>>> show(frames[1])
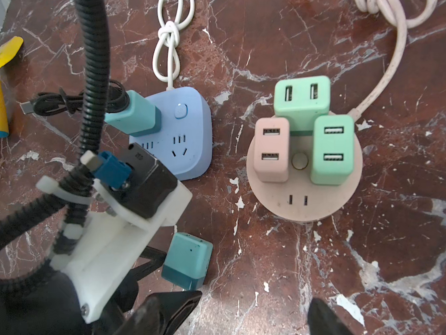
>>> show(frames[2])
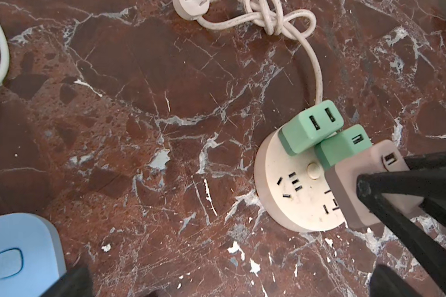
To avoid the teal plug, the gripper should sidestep left.
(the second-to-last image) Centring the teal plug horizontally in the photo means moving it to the left.
